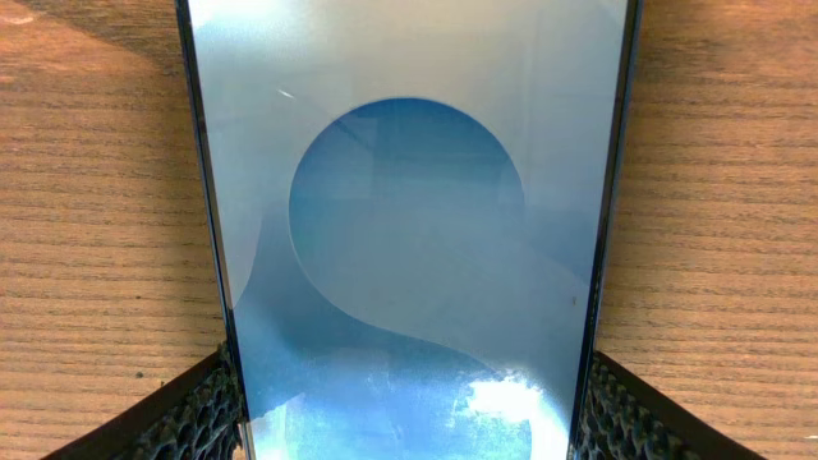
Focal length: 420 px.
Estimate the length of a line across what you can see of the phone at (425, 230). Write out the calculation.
Real size ≈ 8.0 cm
Endpoints: (211, 230), (607, 230)
Size in the image = 607 − 211 = 396 px
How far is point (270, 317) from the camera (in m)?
0.087
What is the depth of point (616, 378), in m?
0.082
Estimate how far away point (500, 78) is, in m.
0.073
